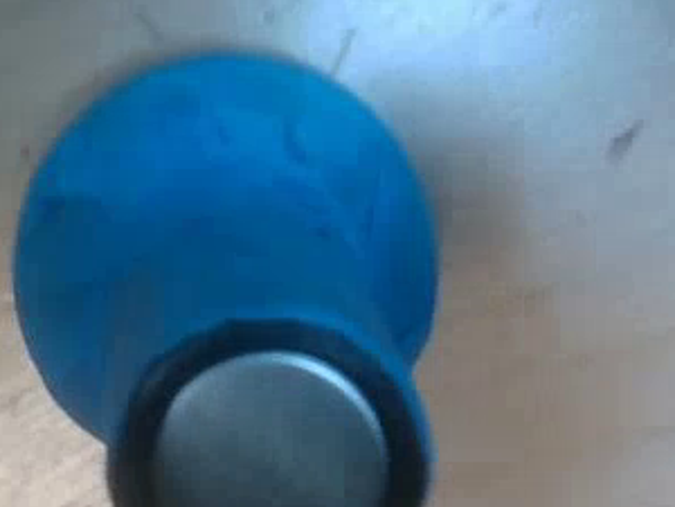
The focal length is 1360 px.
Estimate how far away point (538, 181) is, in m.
0.170
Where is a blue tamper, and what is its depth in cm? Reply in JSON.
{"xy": [228, 278], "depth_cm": 11.0}
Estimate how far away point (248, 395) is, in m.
0.100
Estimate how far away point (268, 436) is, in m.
0.100
